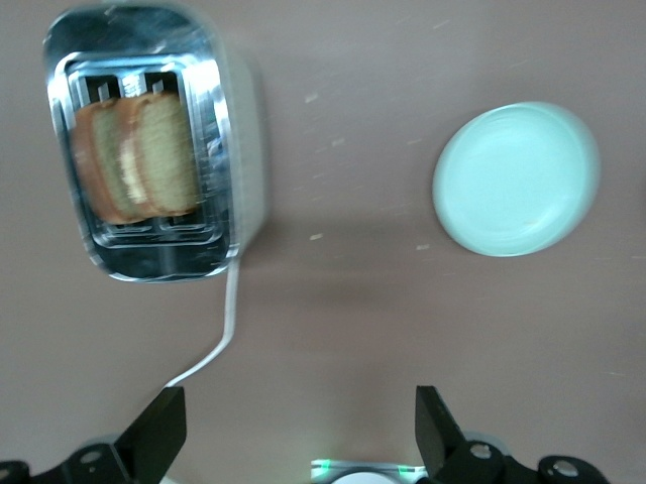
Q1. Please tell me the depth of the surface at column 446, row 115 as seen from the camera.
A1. about 50.7 centimetres

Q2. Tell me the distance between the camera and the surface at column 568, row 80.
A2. about 49.3 centimetres

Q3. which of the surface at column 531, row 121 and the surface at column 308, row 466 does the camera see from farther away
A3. the surface at column 308, row 466

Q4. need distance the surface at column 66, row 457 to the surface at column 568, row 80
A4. about 97.3 centimetres

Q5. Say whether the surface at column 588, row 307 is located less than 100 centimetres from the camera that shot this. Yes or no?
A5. yes

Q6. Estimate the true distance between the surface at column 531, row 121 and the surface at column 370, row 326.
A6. about 35.5 centimetres

